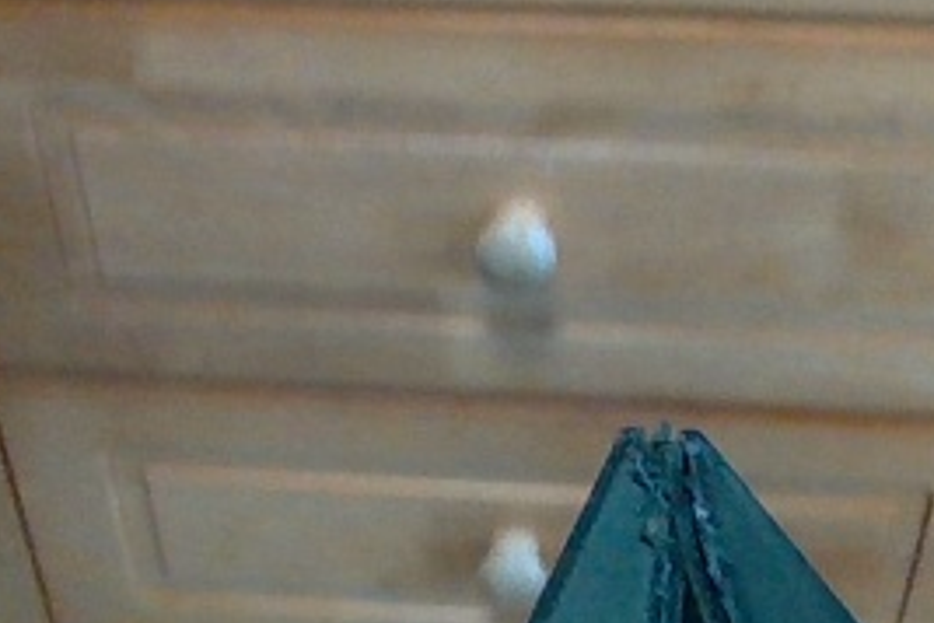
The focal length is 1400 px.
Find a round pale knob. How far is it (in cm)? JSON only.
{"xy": [515, 253], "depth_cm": 41.9}
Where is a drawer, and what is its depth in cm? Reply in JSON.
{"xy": [288, 194], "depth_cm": 43.2}
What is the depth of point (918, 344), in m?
0.45
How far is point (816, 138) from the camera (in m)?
0.41
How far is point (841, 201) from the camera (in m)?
0.42
